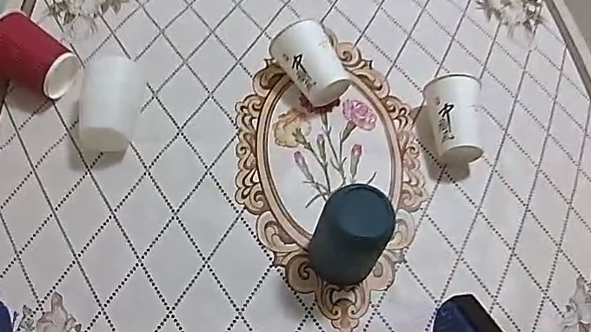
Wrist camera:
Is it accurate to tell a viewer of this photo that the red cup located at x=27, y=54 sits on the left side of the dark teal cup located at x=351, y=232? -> yes
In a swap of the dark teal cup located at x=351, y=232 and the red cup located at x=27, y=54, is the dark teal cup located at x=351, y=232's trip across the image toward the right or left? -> left
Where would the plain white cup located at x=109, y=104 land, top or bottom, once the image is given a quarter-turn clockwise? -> top
